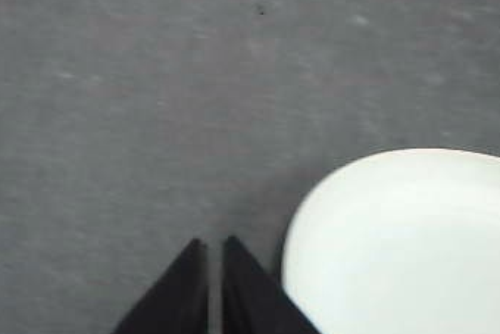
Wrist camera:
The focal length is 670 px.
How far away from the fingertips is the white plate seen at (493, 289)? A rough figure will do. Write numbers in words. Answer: Twenty-one centimetres.
